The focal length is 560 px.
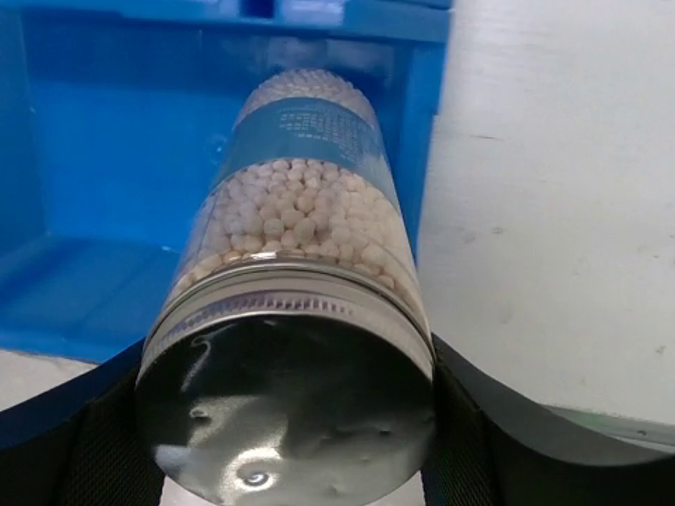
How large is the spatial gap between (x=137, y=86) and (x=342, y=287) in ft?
0.828

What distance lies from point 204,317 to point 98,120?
26.1 cm

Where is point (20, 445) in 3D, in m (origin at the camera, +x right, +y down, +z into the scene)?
(-0.040, 0.024, 0.067)

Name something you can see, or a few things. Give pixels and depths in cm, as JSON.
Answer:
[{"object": "silver-cap bottle", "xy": [308, 183], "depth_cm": 12.9}]

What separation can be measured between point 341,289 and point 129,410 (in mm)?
47

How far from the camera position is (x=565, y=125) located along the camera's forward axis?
29.0 centimetres

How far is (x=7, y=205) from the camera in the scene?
0.299m

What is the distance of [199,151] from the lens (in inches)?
12.30

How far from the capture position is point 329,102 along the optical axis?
7.26 inches

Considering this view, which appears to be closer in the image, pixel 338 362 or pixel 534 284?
pixel 338 362

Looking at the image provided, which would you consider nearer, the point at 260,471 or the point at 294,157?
the point at 260,471

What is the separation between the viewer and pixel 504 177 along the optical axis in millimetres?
302

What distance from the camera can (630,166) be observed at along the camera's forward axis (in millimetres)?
293

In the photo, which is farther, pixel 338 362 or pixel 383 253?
pixel 383 253

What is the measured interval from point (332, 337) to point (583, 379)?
299 mm

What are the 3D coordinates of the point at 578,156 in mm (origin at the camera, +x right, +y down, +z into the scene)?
(126, -50, 294)

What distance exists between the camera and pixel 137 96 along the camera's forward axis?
305mm

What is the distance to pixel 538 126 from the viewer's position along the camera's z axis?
29.1 centimetres
